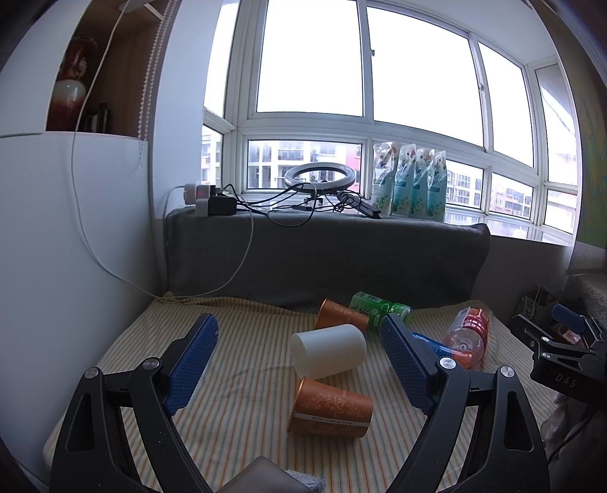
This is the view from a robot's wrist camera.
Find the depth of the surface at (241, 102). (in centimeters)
105.3 centimeters from the camera.

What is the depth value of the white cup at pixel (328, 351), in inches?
11.3 inches, roughly.

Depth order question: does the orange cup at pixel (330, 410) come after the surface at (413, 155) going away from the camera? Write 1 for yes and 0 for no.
0

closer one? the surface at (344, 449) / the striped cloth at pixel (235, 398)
Should be the surface at (344, 449).

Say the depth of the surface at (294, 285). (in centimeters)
Maybe 51.7 centimeters.

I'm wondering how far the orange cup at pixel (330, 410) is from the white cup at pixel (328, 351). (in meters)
They're about 0.094 meters apart.

